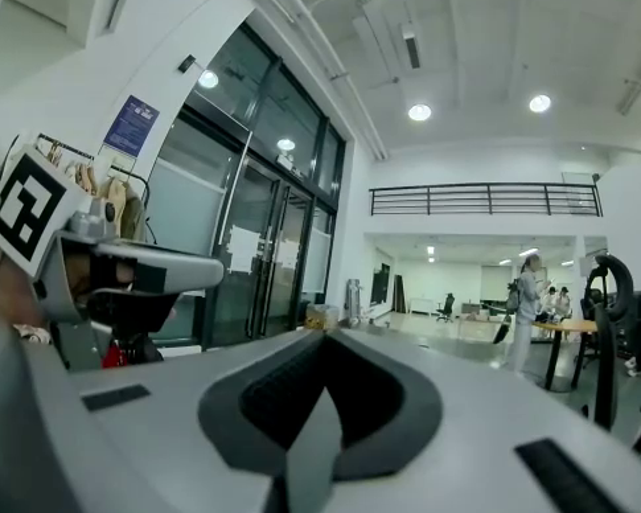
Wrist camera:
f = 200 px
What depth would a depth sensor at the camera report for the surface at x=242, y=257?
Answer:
About 255 cm.
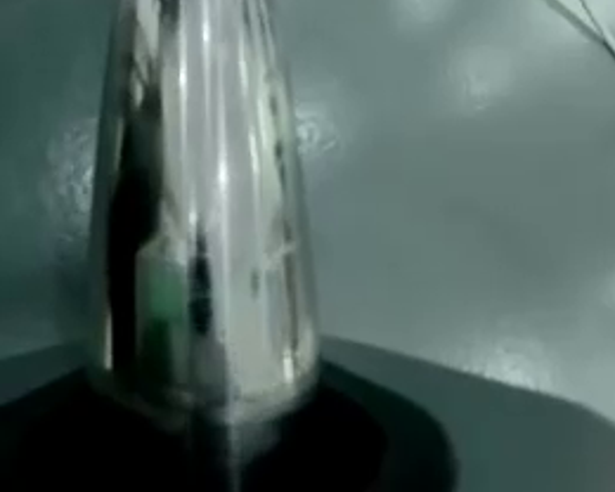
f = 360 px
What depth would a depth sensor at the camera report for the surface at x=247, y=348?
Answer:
About 11 cm.
